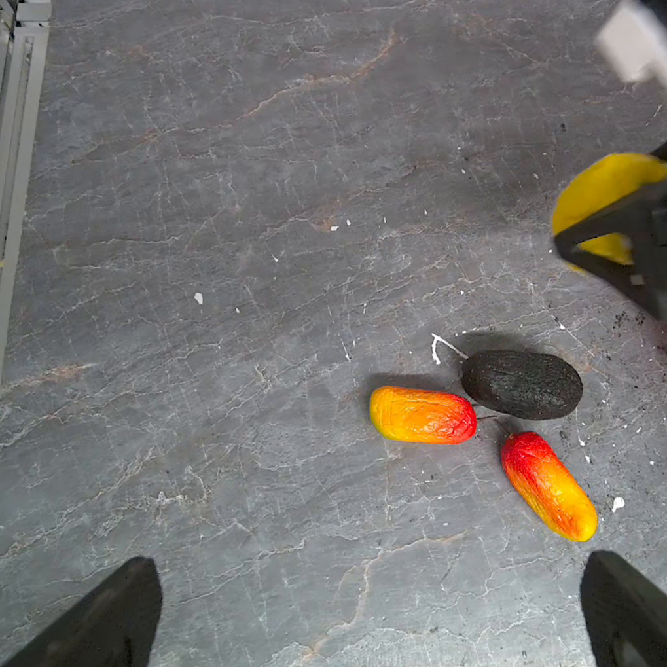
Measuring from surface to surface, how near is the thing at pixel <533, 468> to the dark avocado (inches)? approx. 0.4 inches
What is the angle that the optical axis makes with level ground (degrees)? approx. 75°
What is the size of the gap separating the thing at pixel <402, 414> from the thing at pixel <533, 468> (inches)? approx. 1.1 inches
